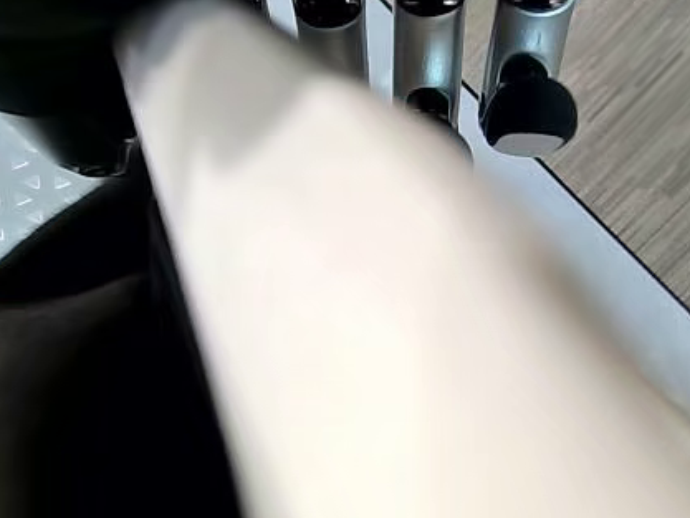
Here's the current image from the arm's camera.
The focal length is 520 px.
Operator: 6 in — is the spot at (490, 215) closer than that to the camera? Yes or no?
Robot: Yes
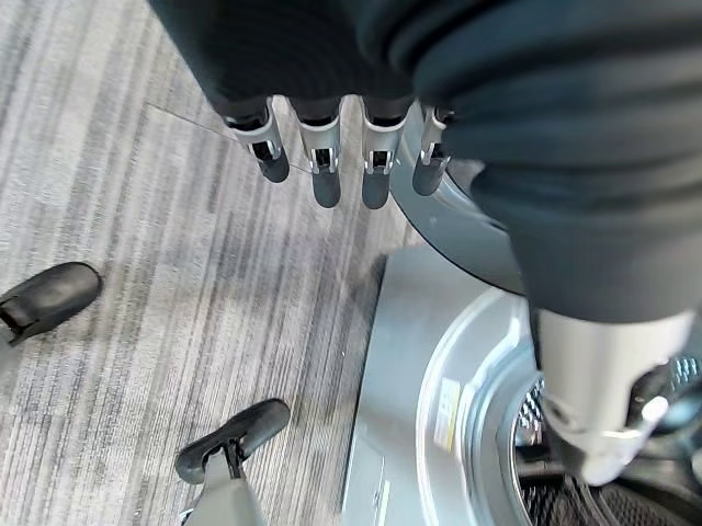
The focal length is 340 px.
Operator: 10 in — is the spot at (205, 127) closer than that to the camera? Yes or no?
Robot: No
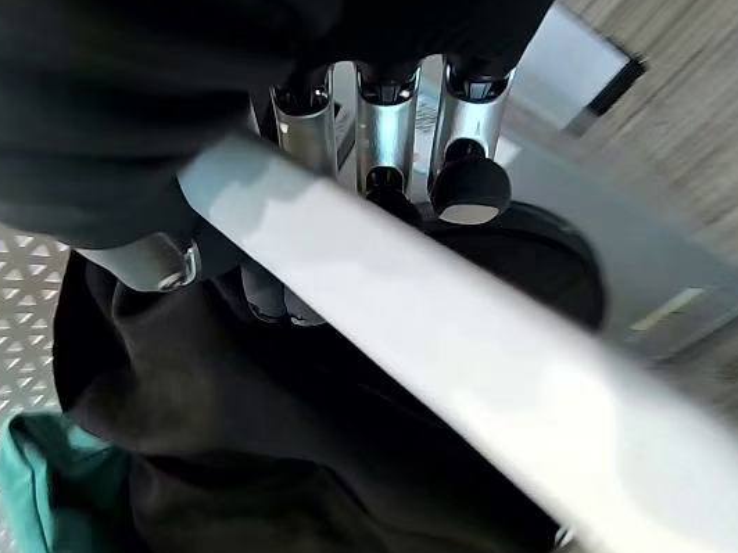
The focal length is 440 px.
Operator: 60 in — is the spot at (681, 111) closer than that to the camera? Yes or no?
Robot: Yes
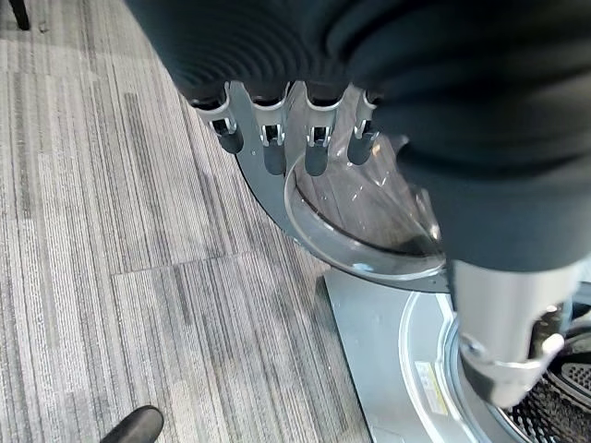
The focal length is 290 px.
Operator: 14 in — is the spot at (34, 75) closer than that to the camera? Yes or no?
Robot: No
